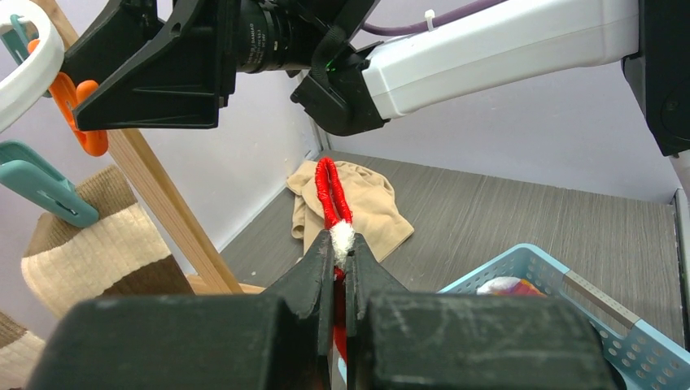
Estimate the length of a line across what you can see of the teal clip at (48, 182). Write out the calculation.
Actual span ≈ 2.1 cm
Opposite edges: (36, 203), (56, 169)
Apparent span = √((56 - 36)² + (203 - 169)²) = 39 px
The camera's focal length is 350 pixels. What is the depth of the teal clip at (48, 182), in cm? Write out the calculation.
Distance = focal length · actual span / apparent span = 350 · 2.1 / 39 = 18.8 cm
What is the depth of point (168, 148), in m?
0.60
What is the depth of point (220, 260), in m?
0.48
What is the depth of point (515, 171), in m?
0.70
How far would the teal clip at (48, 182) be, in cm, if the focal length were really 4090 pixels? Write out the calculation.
Distance = focal length · actual span / apparent span = 4090 · 2.1 / 39 = 220.2 cm
